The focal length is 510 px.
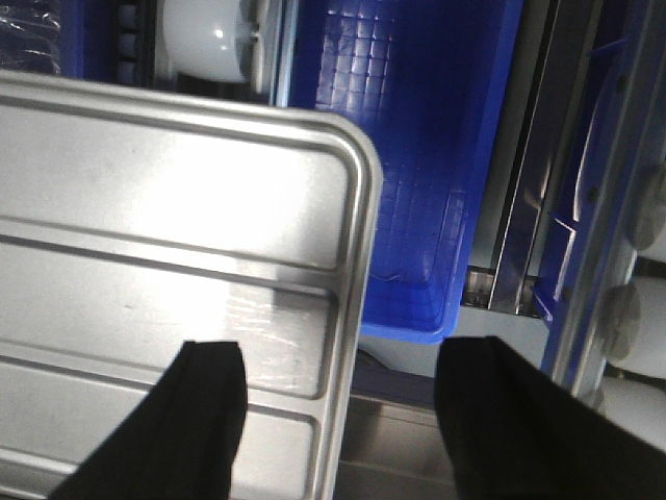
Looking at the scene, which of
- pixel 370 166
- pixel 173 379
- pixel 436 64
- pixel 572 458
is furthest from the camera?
pixel 436 64

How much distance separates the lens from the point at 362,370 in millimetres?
185

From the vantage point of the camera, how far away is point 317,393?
0.401 feet

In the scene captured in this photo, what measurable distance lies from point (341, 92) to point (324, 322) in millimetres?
605

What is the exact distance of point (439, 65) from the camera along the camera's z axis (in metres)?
0.618

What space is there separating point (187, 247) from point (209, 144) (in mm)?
24

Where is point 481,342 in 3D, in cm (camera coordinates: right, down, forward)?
(3.0, 2.2, 10.5)

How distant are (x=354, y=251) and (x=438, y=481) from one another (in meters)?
0.097

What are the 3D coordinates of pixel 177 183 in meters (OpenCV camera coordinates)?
(-0.035, -0.011, 0.116)

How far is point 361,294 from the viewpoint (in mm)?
116

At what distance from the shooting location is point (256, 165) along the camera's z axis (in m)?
0.113

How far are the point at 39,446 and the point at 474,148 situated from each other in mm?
445

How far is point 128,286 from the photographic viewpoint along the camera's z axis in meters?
0.123

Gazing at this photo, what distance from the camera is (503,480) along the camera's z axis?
0.070 m

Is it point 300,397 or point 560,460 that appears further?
point 300,397

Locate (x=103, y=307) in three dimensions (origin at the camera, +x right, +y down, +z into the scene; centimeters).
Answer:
(-5.5, 1.8, 12.5)

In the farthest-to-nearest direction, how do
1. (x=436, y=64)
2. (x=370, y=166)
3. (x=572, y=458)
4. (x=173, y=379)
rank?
1. (x=436, y=64)
2. (x=370, y=166)
3. (x=173, y=379)
4. (x=572, y=458)

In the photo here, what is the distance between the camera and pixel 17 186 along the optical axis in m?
0.129

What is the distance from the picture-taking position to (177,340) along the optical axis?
0.124 meters

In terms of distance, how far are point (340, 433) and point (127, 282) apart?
6.3 centimetres

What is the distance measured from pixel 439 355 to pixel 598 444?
0.122 feet

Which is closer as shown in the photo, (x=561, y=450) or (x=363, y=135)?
(x=561, y=450)

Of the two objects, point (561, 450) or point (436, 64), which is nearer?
point (561, 450)
